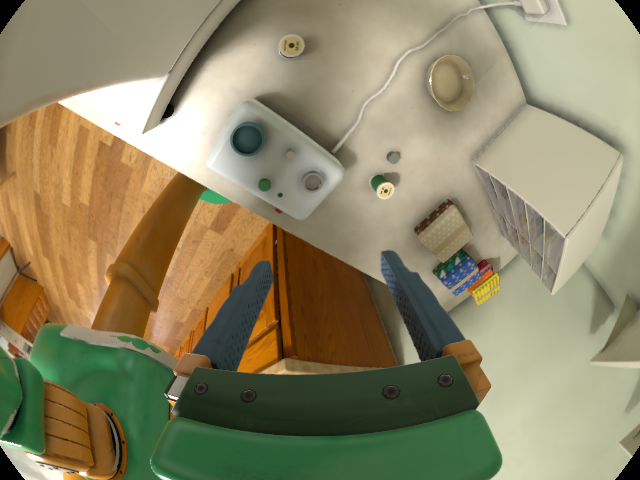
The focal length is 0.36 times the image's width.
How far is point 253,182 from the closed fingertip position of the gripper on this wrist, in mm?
190

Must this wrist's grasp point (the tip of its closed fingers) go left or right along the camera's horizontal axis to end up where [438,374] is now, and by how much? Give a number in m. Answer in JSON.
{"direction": "right", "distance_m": 0.027}

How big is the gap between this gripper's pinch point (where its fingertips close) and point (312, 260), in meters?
0.898

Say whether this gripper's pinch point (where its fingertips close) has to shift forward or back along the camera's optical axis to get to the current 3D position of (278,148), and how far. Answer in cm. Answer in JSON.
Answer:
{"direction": "forward", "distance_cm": 10.7}

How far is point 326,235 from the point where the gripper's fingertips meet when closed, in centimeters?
29.6

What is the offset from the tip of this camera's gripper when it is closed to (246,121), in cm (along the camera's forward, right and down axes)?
(7.7, -9.4, -16.3)

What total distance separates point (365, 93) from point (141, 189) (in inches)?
51.37

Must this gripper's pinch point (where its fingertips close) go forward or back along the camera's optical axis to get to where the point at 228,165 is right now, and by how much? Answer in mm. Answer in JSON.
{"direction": "forward", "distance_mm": 108}

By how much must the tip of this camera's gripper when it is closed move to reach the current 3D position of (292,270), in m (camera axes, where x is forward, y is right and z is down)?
(0.734, -0.114, 0.102)

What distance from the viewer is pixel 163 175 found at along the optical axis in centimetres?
100.0

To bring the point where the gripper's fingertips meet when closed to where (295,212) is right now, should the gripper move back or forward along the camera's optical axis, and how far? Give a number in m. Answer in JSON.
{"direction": "forward", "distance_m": 0.175}

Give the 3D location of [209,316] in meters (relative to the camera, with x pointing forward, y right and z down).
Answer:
(1.393, -0.761, 0.527)

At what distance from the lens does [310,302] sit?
0.839 metres

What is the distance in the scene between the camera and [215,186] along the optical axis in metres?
0.352

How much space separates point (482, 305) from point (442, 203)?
1.994 feet

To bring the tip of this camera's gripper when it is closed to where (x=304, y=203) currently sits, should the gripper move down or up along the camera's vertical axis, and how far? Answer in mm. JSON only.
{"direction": "up", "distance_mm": 73}

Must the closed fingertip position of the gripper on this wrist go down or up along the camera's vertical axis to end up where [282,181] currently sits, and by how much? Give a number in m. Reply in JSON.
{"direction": "up", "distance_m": 0.100}

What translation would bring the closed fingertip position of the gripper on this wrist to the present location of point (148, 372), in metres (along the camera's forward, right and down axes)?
(0.002, -0.190, 0.124)

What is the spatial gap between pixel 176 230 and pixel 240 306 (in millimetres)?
616

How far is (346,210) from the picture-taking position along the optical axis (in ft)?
1.410
